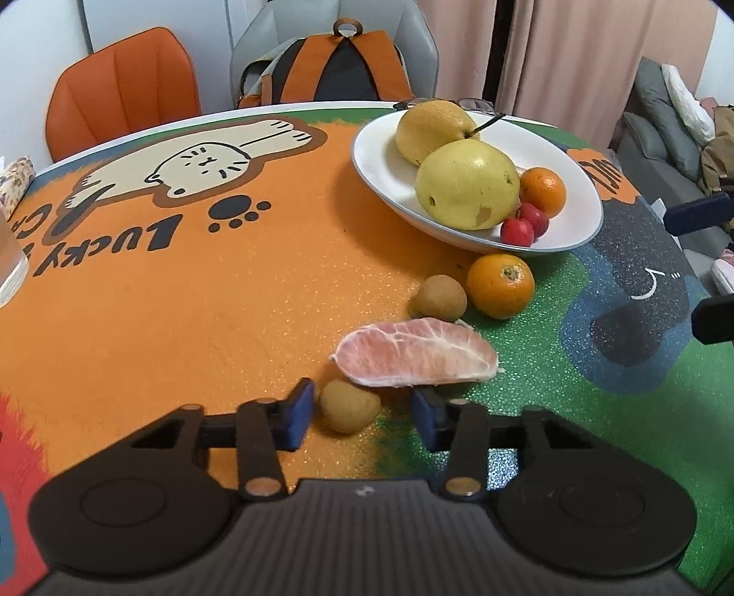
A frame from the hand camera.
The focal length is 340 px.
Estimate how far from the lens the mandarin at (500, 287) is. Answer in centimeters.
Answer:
17.2cm
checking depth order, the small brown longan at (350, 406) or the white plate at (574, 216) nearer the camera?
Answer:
the small brown longan
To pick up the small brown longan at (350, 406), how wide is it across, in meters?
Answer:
0.027m
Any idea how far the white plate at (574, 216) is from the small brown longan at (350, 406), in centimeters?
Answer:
22.5cm
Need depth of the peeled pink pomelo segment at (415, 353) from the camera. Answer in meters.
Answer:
0.150m
